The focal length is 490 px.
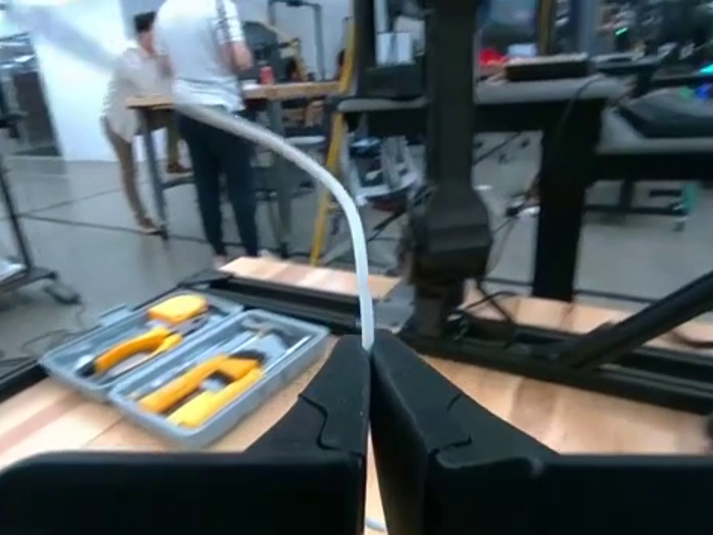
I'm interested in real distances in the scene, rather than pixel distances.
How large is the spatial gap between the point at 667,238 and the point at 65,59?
5.349 m

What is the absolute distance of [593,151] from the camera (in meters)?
0.786

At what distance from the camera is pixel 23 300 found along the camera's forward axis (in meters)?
2.514

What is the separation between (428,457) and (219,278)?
69.1 cm

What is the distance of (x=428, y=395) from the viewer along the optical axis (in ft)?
0.241

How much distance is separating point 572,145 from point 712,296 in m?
0.458

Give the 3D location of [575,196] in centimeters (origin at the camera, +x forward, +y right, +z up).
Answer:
(82.8, 35.8, 11.6)

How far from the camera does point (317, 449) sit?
2.26 inches

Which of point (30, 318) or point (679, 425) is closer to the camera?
point (679, 425)

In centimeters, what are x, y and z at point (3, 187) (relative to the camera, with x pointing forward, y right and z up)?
(243.3, -185.7, 42.1)

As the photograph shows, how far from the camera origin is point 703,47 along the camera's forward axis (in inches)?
134.53

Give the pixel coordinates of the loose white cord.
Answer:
(364,332)

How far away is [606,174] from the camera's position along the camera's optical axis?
2.598ft

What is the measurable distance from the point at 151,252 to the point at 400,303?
2948mm

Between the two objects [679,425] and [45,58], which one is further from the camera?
[45,58]

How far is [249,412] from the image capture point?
445 millimetres

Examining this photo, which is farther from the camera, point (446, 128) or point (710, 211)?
point (710, 211)

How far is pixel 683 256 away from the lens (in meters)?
2.716
